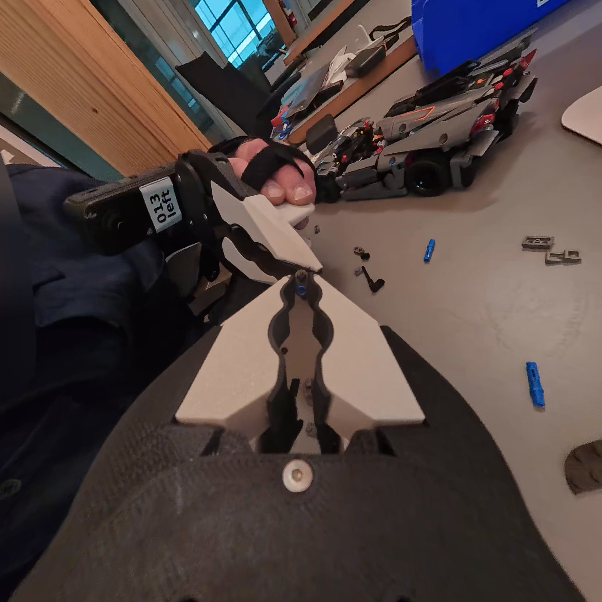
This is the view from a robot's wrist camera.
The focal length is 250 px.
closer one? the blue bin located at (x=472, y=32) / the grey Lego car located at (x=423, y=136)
The grey Lego car.

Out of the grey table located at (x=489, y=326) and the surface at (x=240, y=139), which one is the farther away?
The surface at (x=240, y=139).

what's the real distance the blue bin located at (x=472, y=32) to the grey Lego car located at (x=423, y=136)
About 276mm.

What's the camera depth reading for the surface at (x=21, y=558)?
About 185mm.

